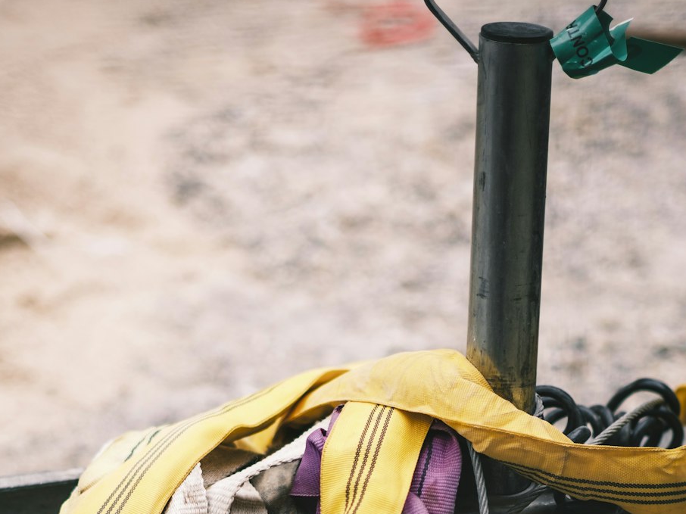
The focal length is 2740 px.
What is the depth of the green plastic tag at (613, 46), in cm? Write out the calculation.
Opposite edges: (550, 40), (681, 51)
True size: about 12.2 cm
Size in pixels = sqrt((681 - 550)^2 + (51 - 40)^2) = 131 px
Depth = focal length * true size / size in pixels = 2740 * 12.2 / 131 = 255.2 cm
